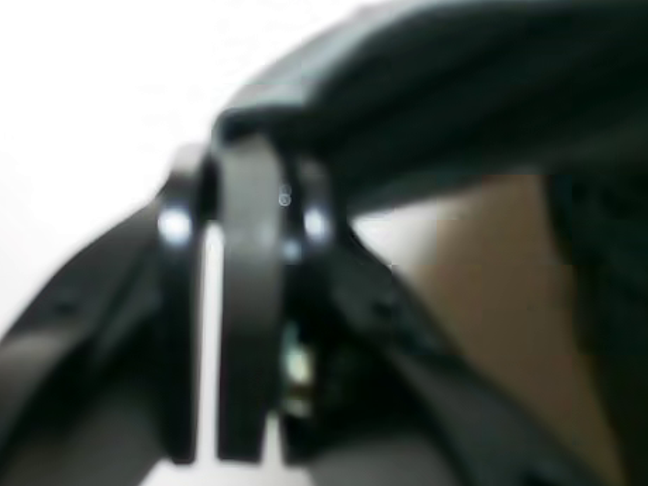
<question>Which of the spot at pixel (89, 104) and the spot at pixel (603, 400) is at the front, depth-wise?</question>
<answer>The spot at pixel (603, 400)</answer>
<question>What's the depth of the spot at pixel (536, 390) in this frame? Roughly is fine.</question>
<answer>8 inches</answer>
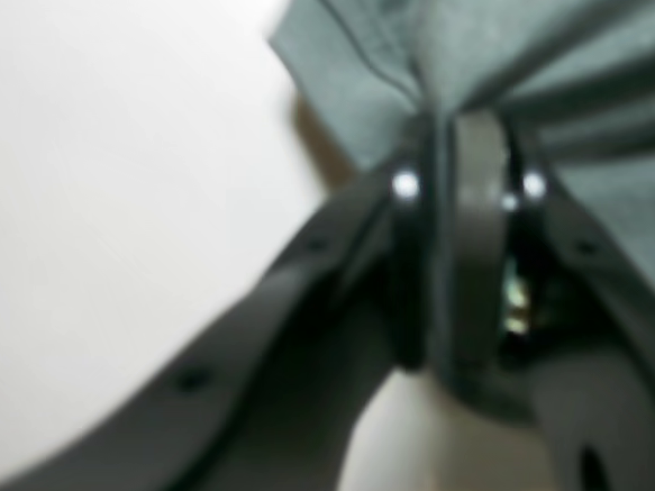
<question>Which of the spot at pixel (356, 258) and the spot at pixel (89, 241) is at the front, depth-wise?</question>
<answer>The spot at pixel (356, 258)</answer>
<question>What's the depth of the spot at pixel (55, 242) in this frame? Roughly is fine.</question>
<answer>8 inches</answer>
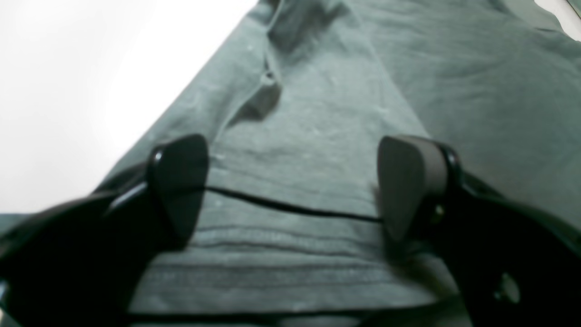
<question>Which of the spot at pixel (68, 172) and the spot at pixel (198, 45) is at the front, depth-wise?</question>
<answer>The spot at pixel (68, 172)</answer>
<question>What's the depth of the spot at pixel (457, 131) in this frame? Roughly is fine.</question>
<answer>7 inches</answer>
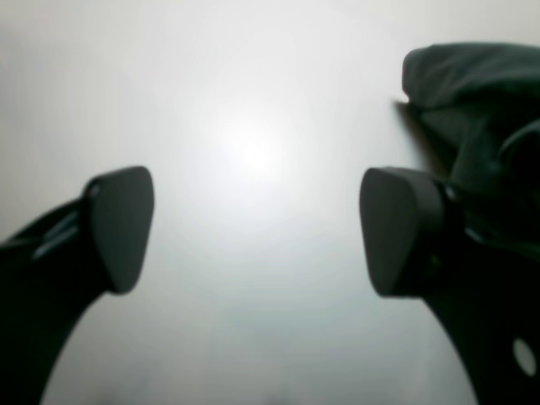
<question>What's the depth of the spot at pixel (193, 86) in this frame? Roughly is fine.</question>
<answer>11 inches</answer>
